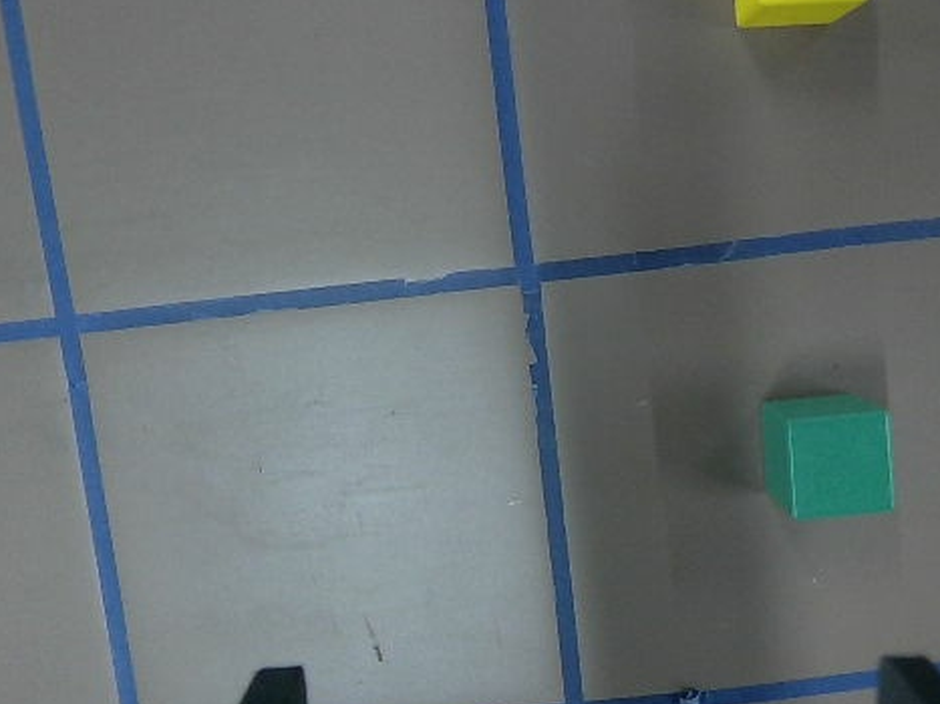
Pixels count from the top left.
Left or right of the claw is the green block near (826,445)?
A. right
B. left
A
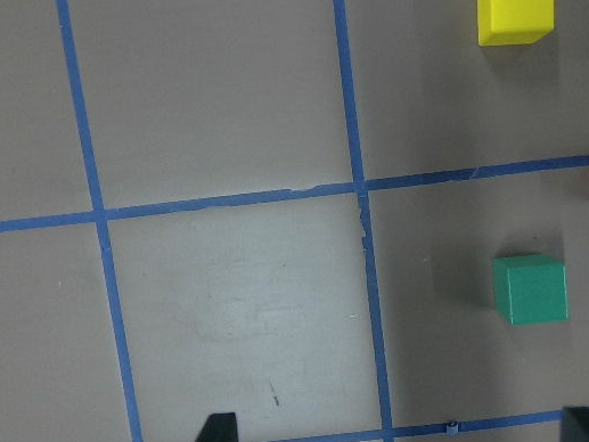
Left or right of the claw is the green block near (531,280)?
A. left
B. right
B
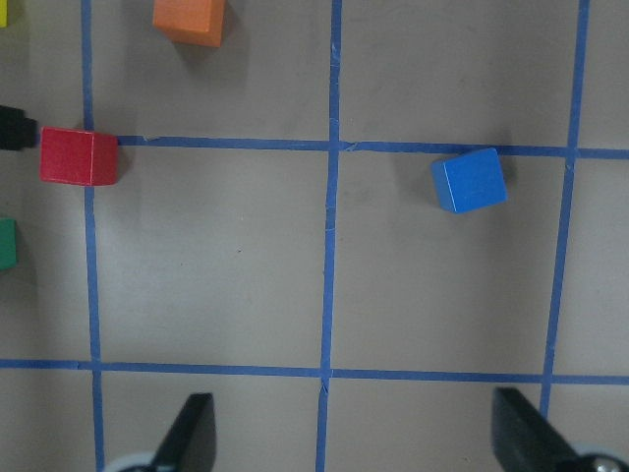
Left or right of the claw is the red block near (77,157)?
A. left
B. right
A
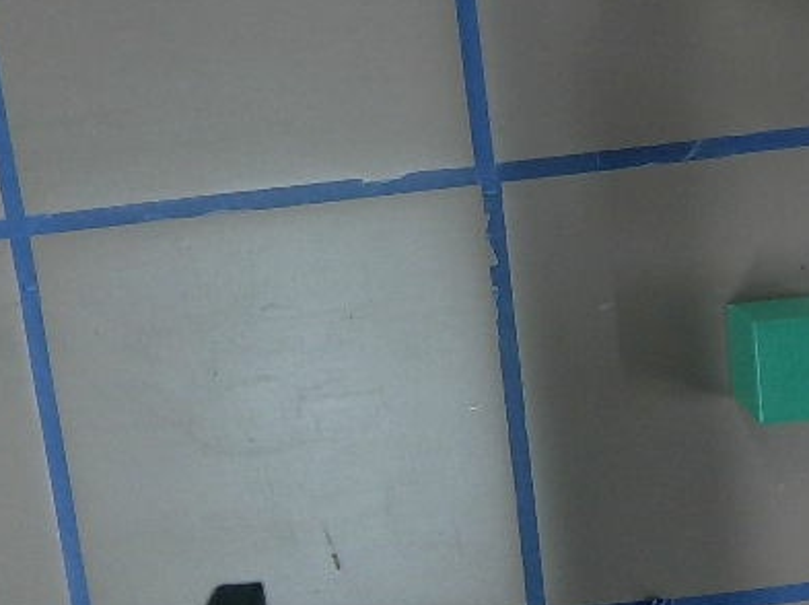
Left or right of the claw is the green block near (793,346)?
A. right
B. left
A
